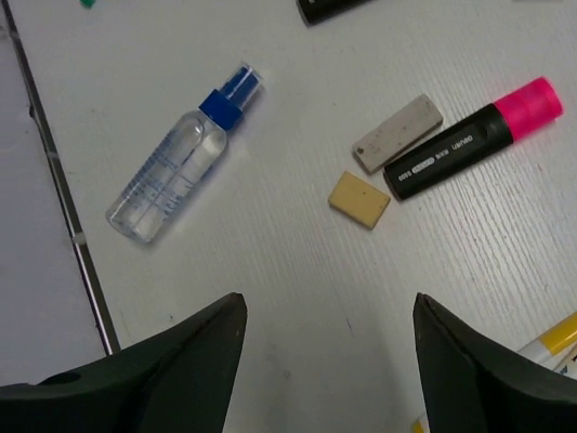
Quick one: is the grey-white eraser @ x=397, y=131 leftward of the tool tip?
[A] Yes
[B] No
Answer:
[B]
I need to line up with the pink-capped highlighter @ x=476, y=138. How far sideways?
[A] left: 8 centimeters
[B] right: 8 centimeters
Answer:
[B]
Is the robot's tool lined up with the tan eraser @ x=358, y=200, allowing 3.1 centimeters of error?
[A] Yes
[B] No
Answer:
[B]
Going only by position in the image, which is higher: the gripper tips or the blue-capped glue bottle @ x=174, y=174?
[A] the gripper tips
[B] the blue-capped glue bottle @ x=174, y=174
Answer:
[B]
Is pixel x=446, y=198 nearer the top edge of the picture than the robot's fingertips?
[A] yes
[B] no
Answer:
[A]
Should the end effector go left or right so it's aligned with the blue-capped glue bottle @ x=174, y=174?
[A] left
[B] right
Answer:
[A]
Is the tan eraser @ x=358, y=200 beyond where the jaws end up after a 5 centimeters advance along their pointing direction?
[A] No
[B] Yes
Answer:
[B]
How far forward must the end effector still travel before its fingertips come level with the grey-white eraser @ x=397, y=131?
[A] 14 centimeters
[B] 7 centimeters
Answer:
[A]
